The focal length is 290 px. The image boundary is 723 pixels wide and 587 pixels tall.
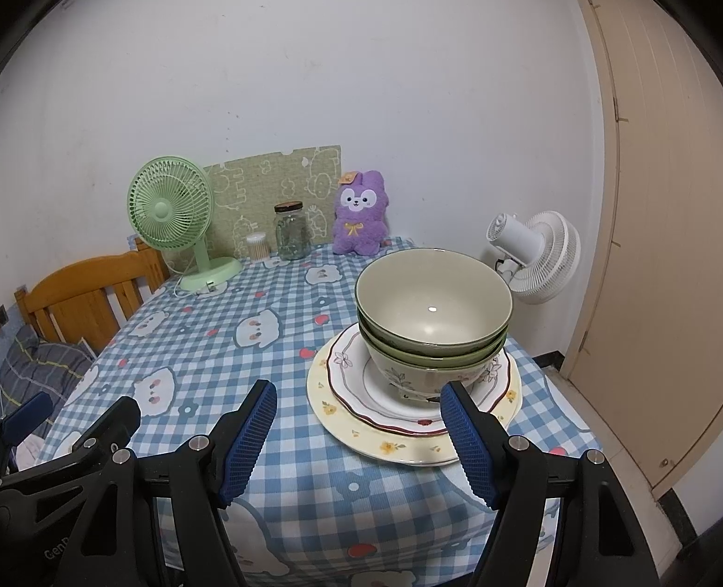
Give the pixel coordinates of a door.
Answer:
(663, 224)

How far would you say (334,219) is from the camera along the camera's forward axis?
0.773 m

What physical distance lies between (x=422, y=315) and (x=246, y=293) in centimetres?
40.9

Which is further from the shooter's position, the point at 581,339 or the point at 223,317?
the point at 581,339

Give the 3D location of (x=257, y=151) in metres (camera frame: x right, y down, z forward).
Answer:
(-0.269, -0.377, 0.652)

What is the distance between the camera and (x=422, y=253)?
0.268 m

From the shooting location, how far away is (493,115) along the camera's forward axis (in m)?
0.692

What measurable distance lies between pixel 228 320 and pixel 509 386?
0.431 metres

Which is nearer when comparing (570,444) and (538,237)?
(570,444)

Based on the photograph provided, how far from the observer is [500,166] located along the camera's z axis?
2.524 feet

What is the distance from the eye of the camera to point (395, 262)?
261 millimetres

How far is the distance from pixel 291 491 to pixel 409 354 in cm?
15.4

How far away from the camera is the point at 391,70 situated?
0.606 m

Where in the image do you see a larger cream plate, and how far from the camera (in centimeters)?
[360, 431], 20.3 centimeters

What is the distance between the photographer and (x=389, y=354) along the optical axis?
19.8cm

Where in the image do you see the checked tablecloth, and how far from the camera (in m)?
[211,345], 0.389 m

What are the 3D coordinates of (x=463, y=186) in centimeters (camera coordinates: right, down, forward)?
(30.5, -32.5, 78.4)

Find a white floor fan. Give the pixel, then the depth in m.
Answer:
[537, 257], 0.681 m

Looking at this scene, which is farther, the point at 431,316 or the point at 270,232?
the point at 270,232

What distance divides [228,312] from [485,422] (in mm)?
494

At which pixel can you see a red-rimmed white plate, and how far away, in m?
(355, 387), 0.254 m

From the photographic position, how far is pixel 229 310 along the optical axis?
49.0cm
